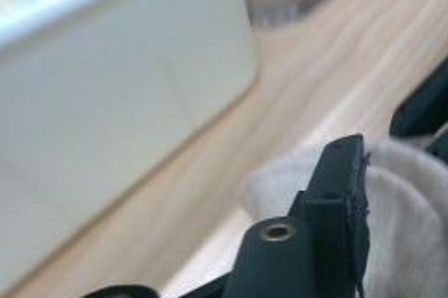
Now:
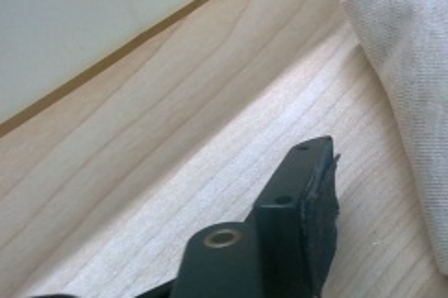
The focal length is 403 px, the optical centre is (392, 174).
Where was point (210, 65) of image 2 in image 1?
[140, 247]
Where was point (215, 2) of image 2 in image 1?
[148, 186]
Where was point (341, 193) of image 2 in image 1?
out of view
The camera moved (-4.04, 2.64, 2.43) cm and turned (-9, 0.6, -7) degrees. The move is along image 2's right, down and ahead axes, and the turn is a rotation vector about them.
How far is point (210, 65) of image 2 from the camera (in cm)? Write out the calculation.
Same point in image 1: (140, 247)
Lens distortion: small
With the camera's turn undone = (140, 247) rotated by (9, -0.6, 7) degrees = (133, 152)
Parallax in y = 152 - 65 = 87 px
Pixels from centre = 152 - 174 = -22 px
Depth = (focal length × move down - pixels from centre × move ahead) / parallax = (403 × 2.64 - (-22) × 2.43) / 87 = (1063.92 - (-53.46)) / 87 = 1117.38 / 87 = 12.8 cm
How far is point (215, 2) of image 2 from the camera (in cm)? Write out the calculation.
Same point in image 1: (148, 186)
Lens distortion: small
With the camera's turn undone = (148, 186) rotated by (9, -0.6, 7) degrees = (143, 92)
Parallax in y = 92 - 2 = 90 px
Pixels from centre = 92 - 174 = -82 px
Depth = (focal length × move down - pixels from centre × move ahead) / parallax = (403 × 2.64 - (-82) × 2.43) / 90 = (1063.92 - (-199.26)) / 90 = 1263.18 / 90 = 14.0 cm
